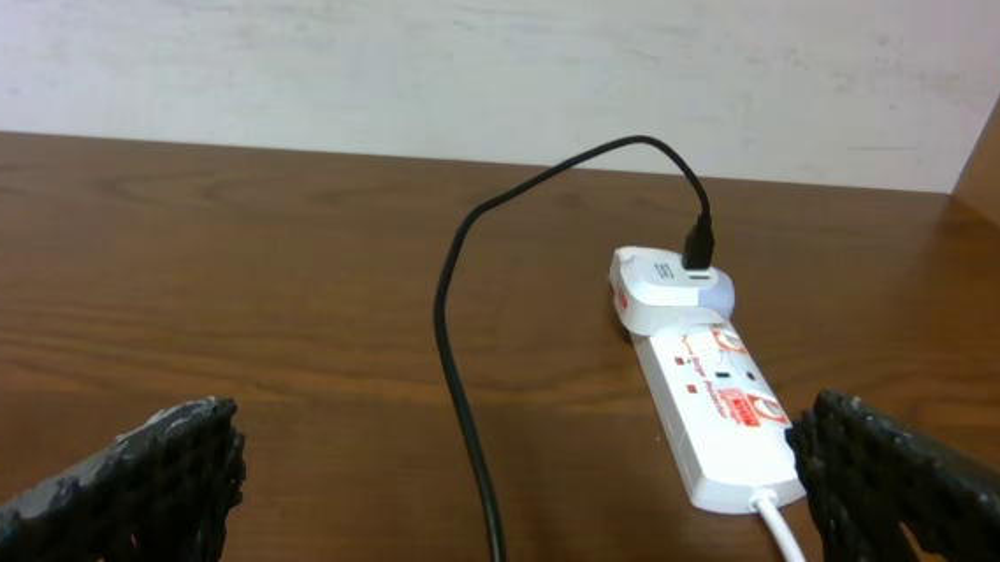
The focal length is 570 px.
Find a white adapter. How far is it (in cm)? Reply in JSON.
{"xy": [726, 420], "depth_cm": 30.1}
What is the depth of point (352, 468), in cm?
28.5
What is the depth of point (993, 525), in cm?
6.0
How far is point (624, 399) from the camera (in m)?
0.34
